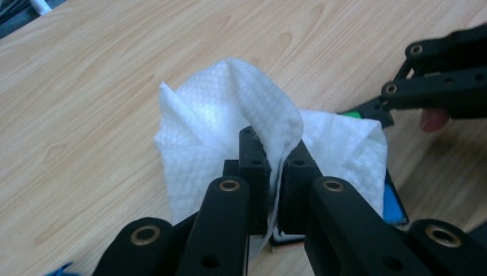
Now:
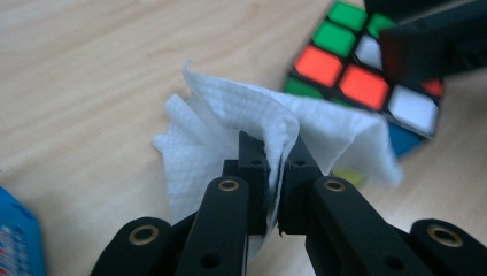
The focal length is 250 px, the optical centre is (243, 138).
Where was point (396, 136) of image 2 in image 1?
moved
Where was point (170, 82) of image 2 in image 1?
hidden
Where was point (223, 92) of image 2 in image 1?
hidden
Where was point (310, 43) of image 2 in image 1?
moved
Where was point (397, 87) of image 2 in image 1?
moved
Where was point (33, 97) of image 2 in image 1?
[84, 184]
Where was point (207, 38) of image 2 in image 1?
hidden
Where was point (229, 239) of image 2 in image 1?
on the gripper
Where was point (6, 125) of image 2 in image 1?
[69, 213]
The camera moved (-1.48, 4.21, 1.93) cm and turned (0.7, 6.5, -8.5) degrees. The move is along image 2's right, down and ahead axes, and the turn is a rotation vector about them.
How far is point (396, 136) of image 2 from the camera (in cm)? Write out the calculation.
Match in image 1: it moved, so can't triangulate
Depth by eye ≈ 8.8 cm
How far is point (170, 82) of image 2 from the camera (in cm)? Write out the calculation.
Match in image 1: hidden, so can't triangulate
Depth by eye ≈ 16.0 cm
